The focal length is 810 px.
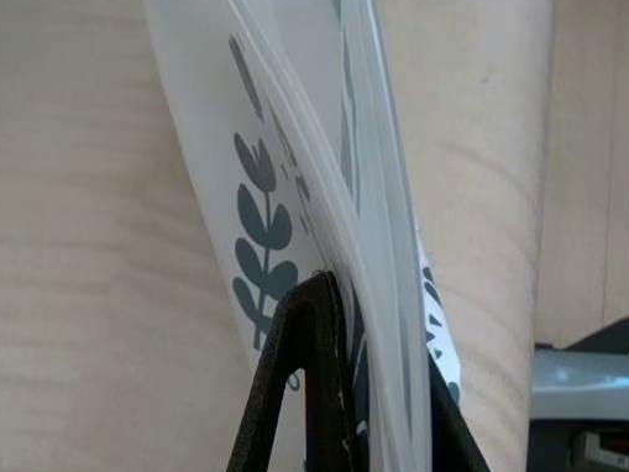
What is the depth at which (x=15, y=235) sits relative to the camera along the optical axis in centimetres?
23.6

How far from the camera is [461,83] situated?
0.949ft

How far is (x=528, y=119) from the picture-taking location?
294 mm

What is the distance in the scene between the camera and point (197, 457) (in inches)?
8.15

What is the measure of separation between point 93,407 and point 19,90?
11.6 cm

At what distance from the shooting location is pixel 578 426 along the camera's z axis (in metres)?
0.80

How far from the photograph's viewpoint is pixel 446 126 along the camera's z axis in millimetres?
278

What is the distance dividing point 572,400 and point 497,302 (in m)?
0.60

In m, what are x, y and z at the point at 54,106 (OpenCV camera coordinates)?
(-0.085, -0.042, 0.264)

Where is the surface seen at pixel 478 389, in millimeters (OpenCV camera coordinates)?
(47, 44, 229)

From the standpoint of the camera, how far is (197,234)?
0.797 ft

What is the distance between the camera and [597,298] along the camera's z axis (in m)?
1.19

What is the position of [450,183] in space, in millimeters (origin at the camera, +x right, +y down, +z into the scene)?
(43, -16, 265)

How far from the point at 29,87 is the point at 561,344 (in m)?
0.99

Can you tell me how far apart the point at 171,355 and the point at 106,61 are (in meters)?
0.11

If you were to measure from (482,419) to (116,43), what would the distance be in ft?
0.57

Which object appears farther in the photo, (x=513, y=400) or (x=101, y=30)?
(x=101, y=30)

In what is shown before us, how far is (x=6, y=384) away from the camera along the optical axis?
8.28 inches

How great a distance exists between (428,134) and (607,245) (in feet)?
3.42
